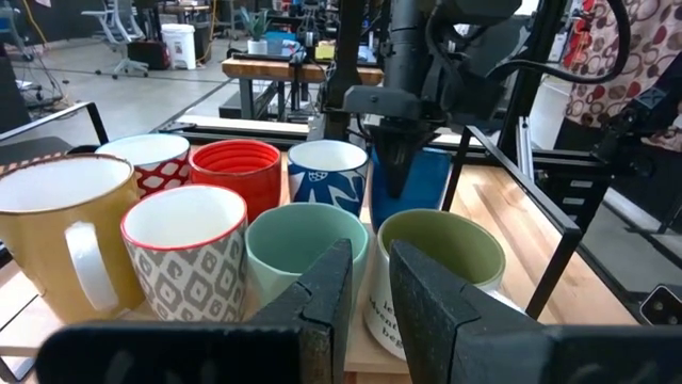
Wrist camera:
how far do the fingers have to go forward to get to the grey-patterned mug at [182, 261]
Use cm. Looks like 9.6 cm.
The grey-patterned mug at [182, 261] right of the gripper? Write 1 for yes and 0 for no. 0
